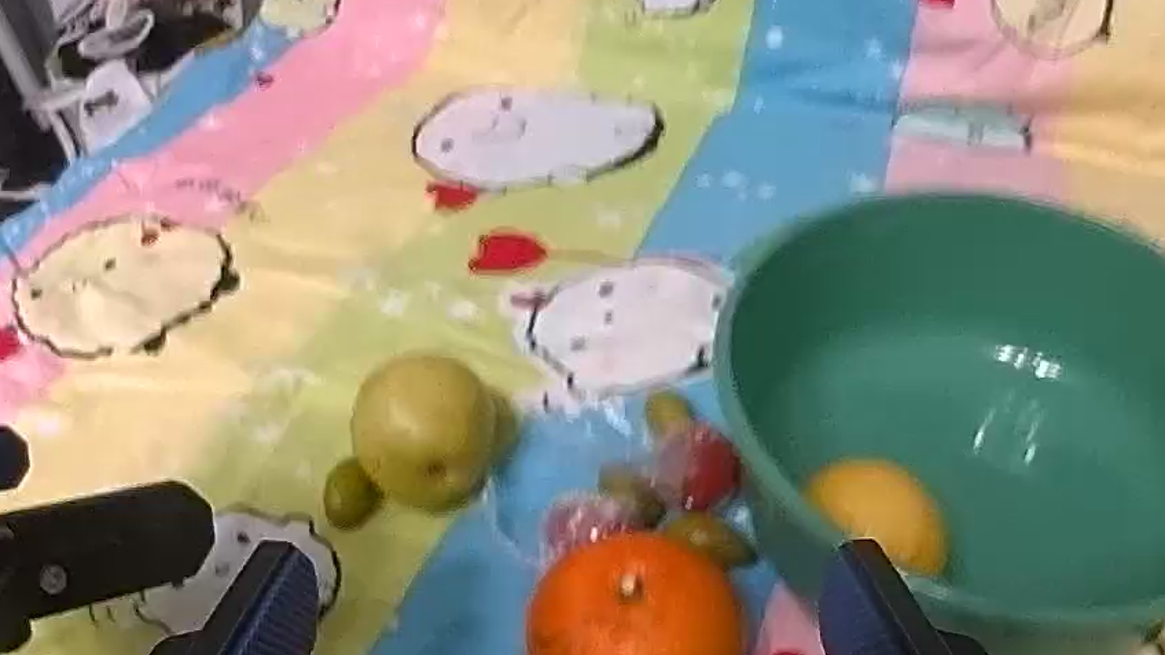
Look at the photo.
Does a leftward nudge carry the yellow fruit seen at (879, 514) toward the centre or away from the centre of the image? Answer in JSON. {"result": "toward the centre"}
If the yellow fruit seen at (879, 514) got shoved toward the yellow-green pear, would it move to the right from the camera's view? Answer in JSON. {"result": "no"}
